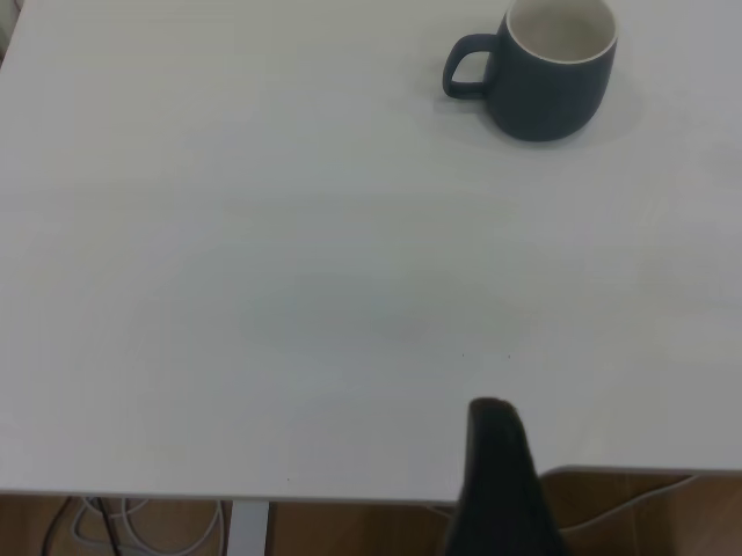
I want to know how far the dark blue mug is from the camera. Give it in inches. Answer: Looks like 19.7 in.
